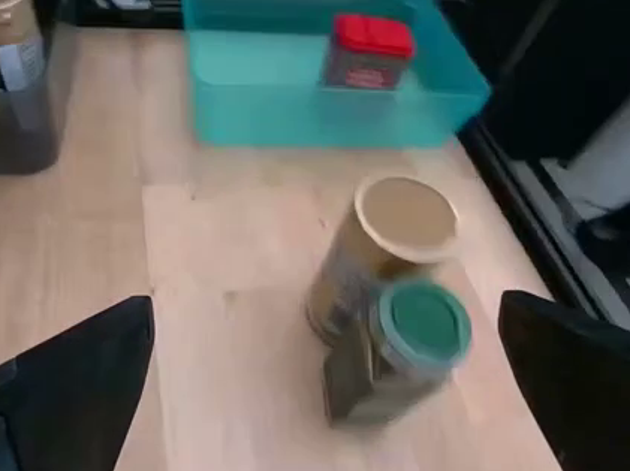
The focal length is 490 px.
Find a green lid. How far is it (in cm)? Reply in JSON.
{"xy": [425, 320], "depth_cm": 21.6}
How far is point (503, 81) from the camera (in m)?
1.508
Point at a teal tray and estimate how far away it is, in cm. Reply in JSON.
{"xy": [259, 12], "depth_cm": 49.8}
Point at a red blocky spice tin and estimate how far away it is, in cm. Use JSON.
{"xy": [371, 41], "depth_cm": 39.3}
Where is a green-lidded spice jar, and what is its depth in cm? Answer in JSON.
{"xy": [395, 356], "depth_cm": 21.1}
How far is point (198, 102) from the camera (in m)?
0.374
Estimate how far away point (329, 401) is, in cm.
28.5
